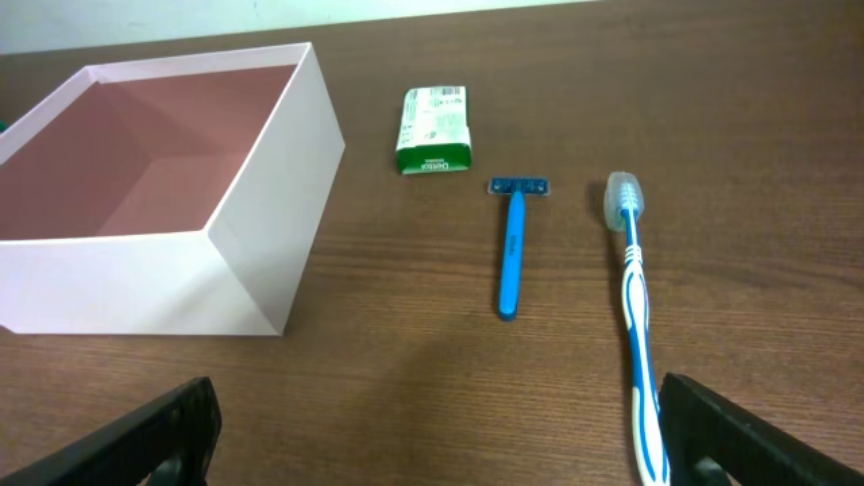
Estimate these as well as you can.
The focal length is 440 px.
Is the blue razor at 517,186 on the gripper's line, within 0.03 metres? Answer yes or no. no
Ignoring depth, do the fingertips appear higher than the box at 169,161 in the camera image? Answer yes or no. no
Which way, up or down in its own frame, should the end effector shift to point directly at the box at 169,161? down
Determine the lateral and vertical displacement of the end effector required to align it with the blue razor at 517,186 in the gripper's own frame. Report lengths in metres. right: 0.062 metres and down: 0.023 metres
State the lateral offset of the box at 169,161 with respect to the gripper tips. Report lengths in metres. left: 0.245 metres
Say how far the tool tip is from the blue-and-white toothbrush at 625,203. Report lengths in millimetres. 219 millimetres
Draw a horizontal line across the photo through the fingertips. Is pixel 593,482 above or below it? below
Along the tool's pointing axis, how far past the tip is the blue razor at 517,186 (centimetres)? 22.7 centimetres
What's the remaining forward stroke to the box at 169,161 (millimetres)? 329 millimetres
